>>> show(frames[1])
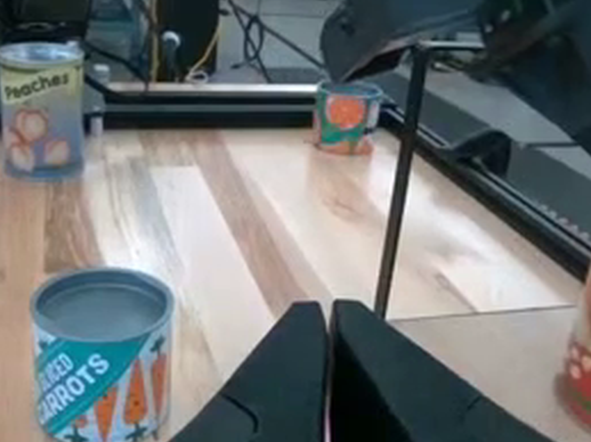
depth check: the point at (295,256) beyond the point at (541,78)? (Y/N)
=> Y
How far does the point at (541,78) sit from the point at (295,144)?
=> 45.1 centimeters
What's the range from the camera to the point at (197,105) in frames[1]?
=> 74.3 centimeters
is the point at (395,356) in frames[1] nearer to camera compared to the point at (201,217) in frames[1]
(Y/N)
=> Y
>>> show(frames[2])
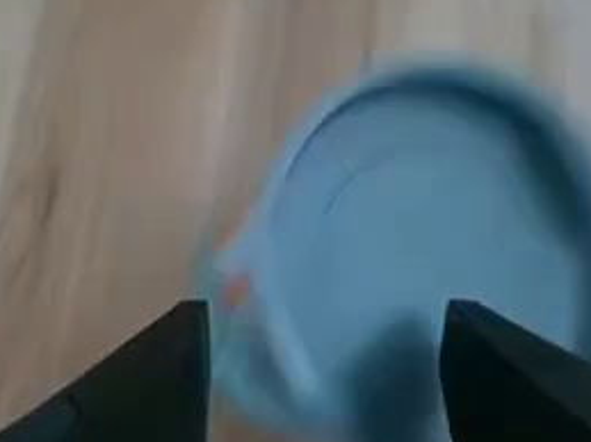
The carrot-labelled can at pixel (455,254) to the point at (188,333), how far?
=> 4.2 centimeters
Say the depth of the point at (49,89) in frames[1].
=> 55.0 centimeters
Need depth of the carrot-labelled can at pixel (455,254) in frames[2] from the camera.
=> 11.1 centimeters
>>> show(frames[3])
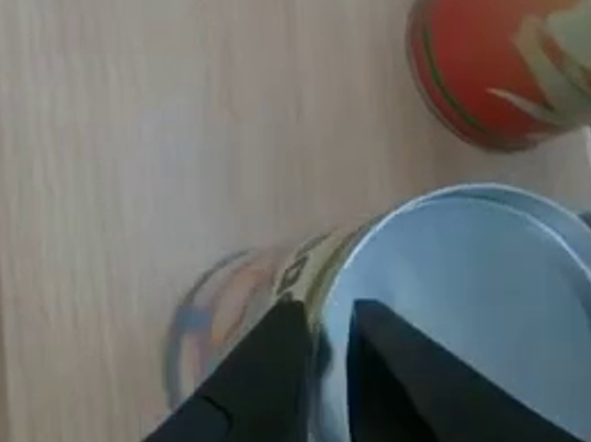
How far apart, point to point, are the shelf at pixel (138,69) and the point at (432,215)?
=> 11.3 centimeters
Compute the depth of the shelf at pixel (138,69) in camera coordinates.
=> 20.2 centimeters
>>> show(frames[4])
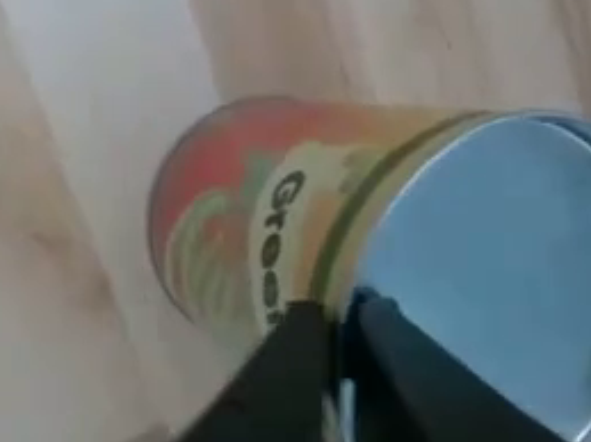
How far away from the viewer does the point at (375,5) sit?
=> 19.7 centimeters
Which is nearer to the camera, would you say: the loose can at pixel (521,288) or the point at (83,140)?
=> the loose can at pixel (521,288)
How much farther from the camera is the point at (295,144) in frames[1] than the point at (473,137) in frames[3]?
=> 47.1 centimeters
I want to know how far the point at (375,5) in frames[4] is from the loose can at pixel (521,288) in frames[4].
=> 9.7 centimeters
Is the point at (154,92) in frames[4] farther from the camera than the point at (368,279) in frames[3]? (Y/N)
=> Y
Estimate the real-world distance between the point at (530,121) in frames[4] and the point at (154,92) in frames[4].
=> 9.1 centimeters
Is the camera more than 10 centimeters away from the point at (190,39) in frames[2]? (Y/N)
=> Y
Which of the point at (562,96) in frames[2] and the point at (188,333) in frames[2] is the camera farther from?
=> the point at (562,96) in frames[2]
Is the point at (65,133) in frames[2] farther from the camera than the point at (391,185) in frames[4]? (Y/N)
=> Y
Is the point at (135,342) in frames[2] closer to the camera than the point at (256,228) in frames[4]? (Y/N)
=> Y
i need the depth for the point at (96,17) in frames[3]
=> 20.0 centimeters
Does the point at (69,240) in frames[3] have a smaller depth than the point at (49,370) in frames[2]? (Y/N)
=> N
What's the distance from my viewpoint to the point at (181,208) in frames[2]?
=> 15.2 centimeters
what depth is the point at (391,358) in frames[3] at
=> 8.6 centimeters
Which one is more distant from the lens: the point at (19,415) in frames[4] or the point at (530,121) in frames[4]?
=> the point at (19,415) in frames[4]
